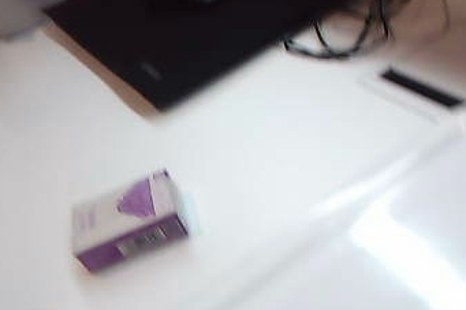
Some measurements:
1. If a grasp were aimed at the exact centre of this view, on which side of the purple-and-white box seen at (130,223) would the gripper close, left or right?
Right.
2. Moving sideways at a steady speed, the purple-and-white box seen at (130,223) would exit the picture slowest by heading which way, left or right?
Right.
